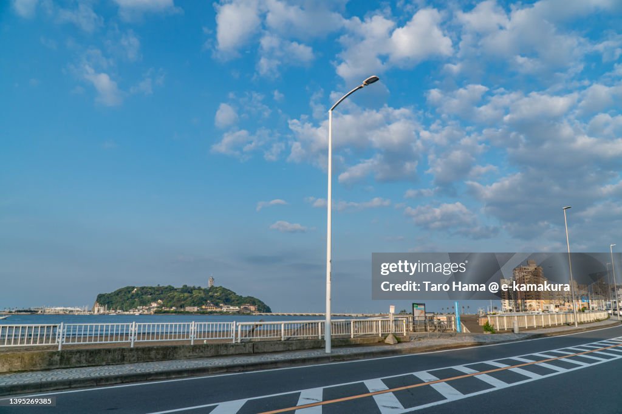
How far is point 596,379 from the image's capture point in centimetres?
1127

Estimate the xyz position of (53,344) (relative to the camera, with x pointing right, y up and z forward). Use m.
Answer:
(-8.89, -4.74, 13.66)

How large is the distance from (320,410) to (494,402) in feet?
12.4

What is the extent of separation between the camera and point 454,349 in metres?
20.1

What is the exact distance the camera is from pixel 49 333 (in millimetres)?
14078

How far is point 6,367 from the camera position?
11.8 meters

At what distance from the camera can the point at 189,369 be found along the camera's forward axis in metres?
12.6

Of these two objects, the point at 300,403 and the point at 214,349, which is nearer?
the point at 300,403

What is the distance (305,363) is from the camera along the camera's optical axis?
15203 mm

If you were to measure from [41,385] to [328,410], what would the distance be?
304 inches

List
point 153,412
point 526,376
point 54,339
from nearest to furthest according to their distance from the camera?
point 153,412, point 526,376, point 54,339

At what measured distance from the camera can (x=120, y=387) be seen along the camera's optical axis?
10.6 m

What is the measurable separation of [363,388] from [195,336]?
916 centimetres

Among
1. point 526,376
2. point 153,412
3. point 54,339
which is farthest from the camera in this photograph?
point 54,339

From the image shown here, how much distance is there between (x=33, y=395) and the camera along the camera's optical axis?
956 centimetres

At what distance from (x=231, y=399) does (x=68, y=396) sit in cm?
402

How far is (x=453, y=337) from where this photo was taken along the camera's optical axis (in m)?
25.5

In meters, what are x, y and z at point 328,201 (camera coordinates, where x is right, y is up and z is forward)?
(0.80, 0.24, 18.33)

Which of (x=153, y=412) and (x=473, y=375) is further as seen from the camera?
(x=473, y=375)

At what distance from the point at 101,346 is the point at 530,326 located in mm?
35031

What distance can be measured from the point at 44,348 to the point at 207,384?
28.7 feet

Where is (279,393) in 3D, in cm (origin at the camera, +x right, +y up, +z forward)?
(-75, -442, 938)

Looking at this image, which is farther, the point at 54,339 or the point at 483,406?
the point at 54,339
